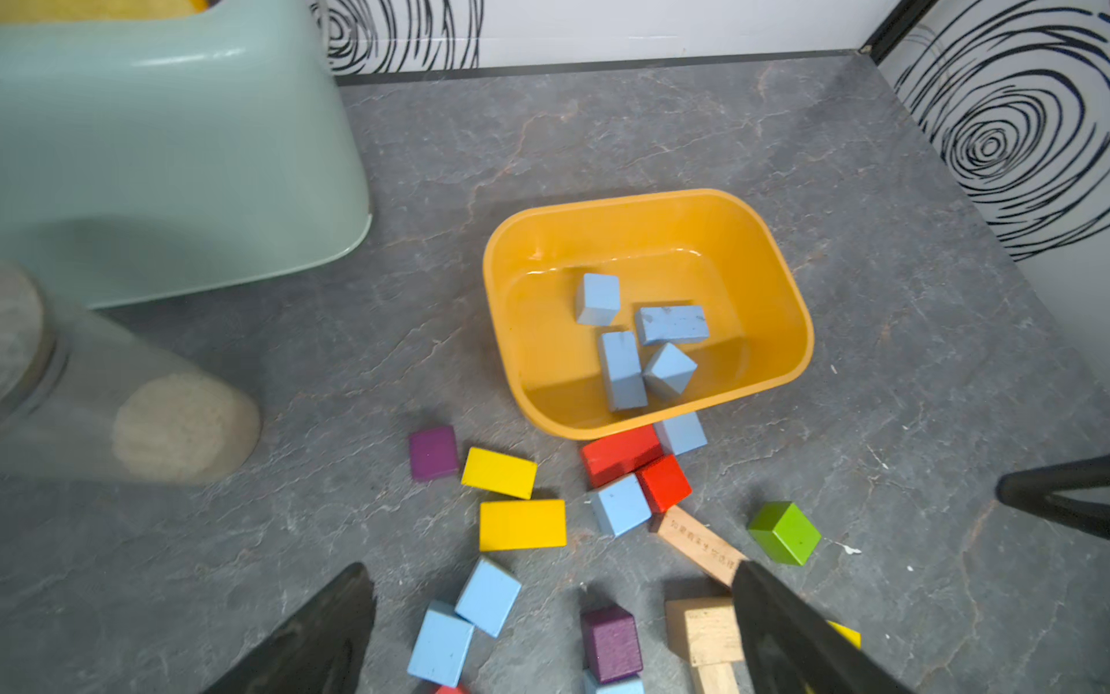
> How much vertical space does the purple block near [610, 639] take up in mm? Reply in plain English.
I'd say 29 mm.
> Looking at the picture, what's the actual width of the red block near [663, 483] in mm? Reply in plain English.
My estimate is 33 mm.
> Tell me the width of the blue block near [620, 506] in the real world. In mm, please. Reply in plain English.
roughly 36 mm
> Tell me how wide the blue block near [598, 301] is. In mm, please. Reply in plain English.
It's about 36 mm across.
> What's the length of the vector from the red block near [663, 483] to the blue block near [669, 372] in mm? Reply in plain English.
They're about 78 mm apart.
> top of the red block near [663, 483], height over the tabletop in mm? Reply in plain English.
Its top is 29 mm up.
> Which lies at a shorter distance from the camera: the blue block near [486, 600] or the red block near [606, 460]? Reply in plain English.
The blue block, I think.
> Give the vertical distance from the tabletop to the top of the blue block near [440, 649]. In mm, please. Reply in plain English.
It reaches 30 mm.
